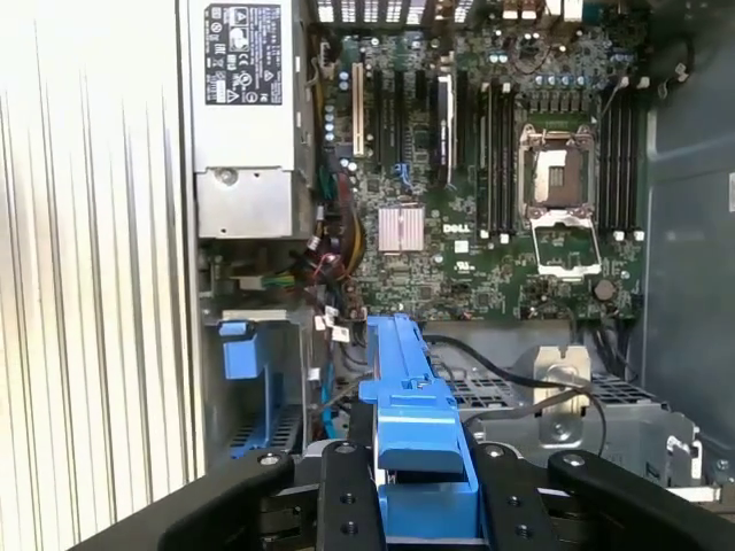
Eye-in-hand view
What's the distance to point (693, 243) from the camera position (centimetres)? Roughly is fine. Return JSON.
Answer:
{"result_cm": 40}
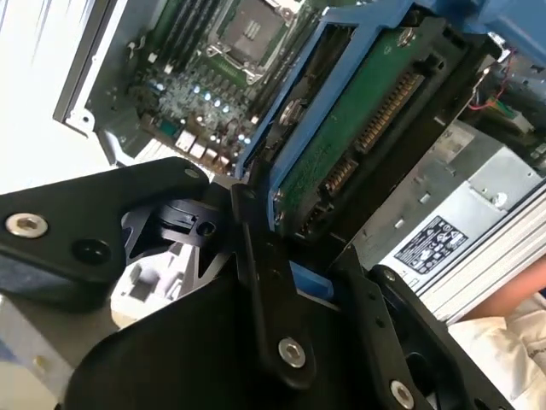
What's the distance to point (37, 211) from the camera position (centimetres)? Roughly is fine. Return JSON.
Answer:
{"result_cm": 7}
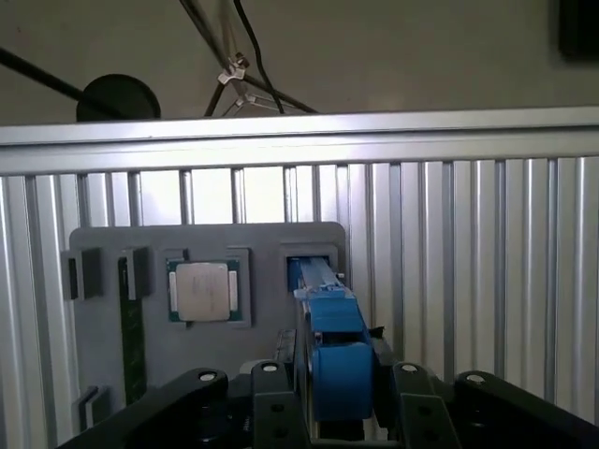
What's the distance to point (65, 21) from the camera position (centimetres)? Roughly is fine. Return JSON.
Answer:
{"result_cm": 108}
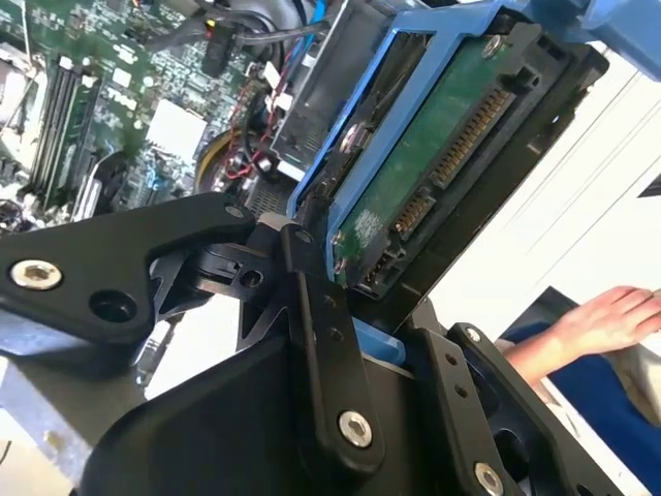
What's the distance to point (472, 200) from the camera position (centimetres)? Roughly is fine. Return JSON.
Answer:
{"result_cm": 10}
